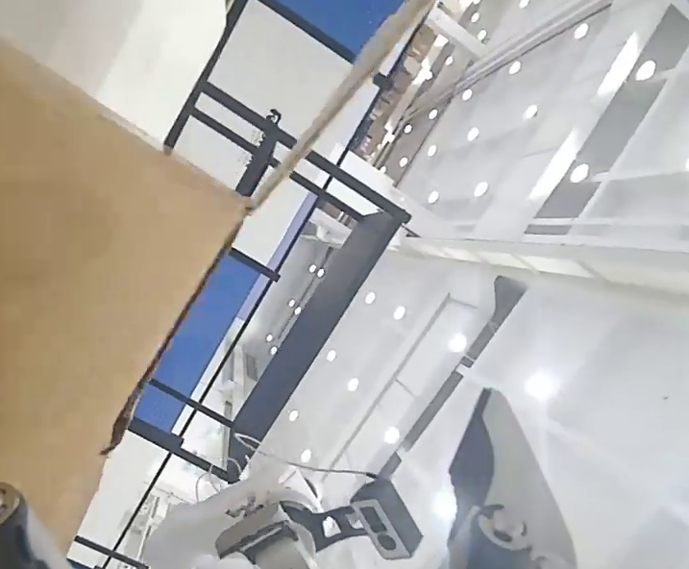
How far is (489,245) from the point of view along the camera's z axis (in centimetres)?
553.6

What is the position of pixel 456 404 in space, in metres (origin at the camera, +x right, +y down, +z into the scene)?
(1.296, 1.373, 5.452)

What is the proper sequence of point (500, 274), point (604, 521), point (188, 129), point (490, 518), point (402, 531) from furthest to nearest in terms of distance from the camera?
point (500, 274), point (604, 521), point (188, 129), point (402, 531), point (490, 518)

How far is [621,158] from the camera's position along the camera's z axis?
5055 millimetres

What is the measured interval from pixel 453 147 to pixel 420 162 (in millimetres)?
415

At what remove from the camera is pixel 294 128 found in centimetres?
316.0

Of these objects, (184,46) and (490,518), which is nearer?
(490,518)

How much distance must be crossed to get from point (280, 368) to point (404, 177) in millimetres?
5367

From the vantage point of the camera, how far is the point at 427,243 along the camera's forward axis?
243.60 inches

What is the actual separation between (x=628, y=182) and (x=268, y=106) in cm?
357.1

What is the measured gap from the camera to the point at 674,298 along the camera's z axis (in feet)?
15.162

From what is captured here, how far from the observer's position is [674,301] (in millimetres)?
4622

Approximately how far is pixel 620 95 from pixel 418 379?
11.455 feet

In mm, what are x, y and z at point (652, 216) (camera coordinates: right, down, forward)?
(2677, -566, 4634)

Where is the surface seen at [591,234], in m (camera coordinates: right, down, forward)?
(2.340, -0.453, 5.000)

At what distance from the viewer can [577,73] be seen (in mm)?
5471

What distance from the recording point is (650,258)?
14.619ft

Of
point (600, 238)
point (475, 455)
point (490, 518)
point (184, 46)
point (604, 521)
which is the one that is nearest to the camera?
point (490, 518)

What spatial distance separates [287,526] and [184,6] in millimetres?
523

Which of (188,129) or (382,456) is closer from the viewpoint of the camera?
(188,129)

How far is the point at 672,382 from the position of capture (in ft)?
13.753

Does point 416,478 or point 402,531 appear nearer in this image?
point 402,531

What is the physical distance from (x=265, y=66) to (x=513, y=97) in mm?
3803
